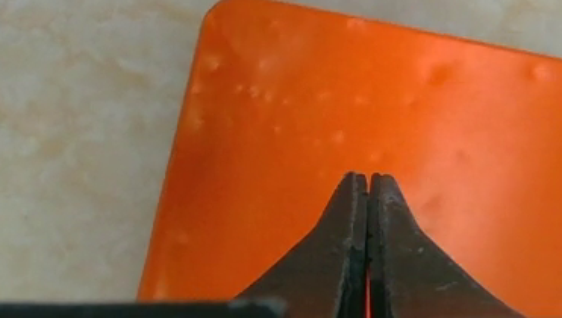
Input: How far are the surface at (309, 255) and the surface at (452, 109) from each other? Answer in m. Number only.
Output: 0.13
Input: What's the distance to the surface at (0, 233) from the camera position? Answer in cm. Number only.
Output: 40
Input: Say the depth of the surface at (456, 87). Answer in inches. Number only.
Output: 8
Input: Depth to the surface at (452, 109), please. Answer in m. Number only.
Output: 0.21
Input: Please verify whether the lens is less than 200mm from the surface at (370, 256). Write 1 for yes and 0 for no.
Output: 1
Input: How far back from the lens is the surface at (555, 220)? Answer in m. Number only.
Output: 0.21
